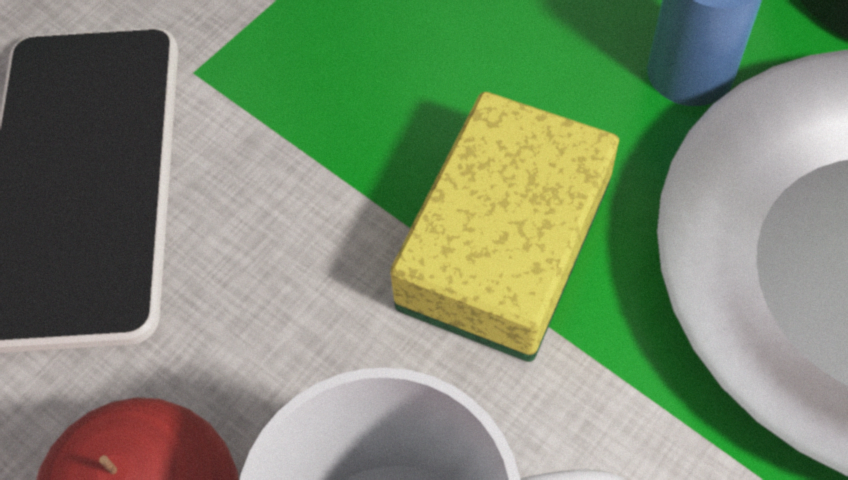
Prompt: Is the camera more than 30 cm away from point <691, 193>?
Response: yes

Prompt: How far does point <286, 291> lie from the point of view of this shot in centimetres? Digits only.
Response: 43.3

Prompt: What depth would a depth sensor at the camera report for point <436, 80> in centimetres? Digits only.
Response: 48.1

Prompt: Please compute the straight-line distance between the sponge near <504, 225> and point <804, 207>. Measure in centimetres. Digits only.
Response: 12.6

